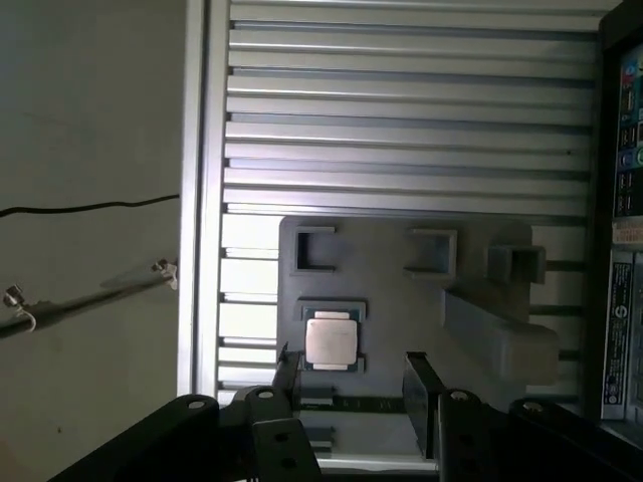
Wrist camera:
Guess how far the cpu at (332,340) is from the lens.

Approx. 329 millimeters.

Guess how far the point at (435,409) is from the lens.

Approx. 116 millimeters.

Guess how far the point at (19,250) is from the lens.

Approx. 1198 millimeters.

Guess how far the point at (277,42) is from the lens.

Approx. 343 millimeters.

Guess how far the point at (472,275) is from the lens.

Approx. 341 millimeters.

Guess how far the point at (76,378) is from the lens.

Approx. 1204 millimeters.

